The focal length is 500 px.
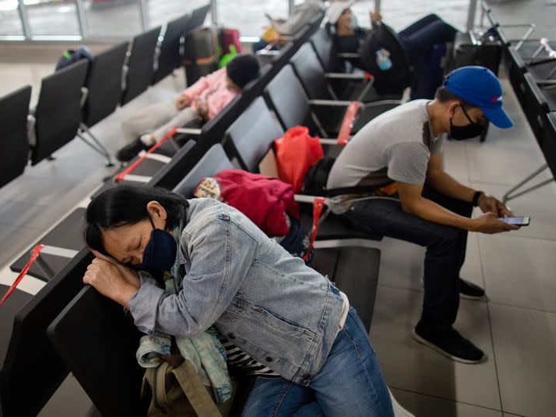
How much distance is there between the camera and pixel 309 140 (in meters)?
2.48

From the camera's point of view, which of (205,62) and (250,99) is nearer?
(250,99)

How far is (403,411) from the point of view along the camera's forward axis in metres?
1.49

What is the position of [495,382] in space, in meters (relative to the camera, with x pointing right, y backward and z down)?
(0.88, -2.02, 0.70)

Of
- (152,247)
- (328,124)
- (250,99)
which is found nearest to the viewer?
(152,247)

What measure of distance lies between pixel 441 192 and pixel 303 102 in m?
1.16

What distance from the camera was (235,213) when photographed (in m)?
1.30

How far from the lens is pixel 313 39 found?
12.7 feet

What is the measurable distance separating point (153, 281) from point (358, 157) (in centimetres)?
115

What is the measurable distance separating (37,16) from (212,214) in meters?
10.0

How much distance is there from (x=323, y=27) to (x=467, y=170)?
173 cm

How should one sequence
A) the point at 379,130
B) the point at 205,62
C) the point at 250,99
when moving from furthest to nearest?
the point at 205,62, the point at 250,99, the point at 379,130

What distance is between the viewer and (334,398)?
1321mm

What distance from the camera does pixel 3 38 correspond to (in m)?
7.28

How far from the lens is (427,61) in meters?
4.35

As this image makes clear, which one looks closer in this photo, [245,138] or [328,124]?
[245,138]

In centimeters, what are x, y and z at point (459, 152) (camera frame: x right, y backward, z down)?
(143, -394, -44)

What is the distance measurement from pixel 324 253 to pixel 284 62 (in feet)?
6.02

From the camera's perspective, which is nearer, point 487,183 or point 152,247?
point 152,247

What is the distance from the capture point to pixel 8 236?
3074mm

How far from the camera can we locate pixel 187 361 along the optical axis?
123 cm

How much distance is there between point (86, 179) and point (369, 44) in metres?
2.35

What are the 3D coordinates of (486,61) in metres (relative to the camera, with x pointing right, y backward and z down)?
(1.51, -3.62, -1.06)
